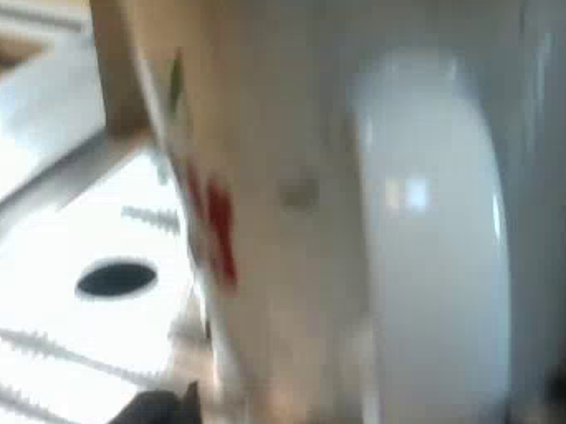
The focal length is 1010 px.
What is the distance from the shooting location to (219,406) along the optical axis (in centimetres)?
20.3

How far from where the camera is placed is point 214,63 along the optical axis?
0.482ft

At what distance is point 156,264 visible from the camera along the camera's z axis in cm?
24.4

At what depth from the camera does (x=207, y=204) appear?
6.65 inches

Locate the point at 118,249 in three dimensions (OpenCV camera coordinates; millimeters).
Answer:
(-40, 9, 251)

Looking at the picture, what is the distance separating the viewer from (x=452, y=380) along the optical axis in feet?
0.39

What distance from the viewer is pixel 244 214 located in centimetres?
16.3

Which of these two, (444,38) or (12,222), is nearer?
(444,38)

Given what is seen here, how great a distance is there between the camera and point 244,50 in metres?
0.14

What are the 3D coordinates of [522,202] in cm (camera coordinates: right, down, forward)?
(3.8, -0.1, 16.0)

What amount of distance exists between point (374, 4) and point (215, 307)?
0.08 meters

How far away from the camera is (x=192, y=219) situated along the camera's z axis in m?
0.18

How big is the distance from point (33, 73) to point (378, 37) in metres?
0.23

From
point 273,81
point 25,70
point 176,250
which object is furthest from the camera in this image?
point 25,70

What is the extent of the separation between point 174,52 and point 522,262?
6.7 cm

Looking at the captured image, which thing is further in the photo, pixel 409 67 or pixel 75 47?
pixel 75 47

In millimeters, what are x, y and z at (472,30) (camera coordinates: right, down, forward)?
(26, -25, 137)

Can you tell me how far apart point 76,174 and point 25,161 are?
0.02 m

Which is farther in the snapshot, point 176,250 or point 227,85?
point 176,250

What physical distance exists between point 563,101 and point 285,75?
4.4 cm

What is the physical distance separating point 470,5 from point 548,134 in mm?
30

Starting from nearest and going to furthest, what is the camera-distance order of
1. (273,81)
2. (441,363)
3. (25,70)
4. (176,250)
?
(441,363) < (273,81) < (176,250) < (25,70)

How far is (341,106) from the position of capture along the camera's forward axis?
0.14 m
